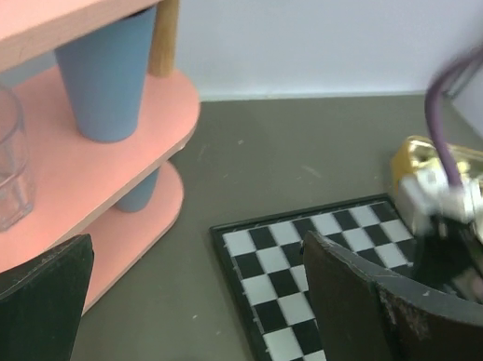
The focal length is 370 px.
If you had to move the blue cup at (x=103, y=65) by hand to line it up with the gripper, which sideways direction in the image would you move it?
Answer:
right
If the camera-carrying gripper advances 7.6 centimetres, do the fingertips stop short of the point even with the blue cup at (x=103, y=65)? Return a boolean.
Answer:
true
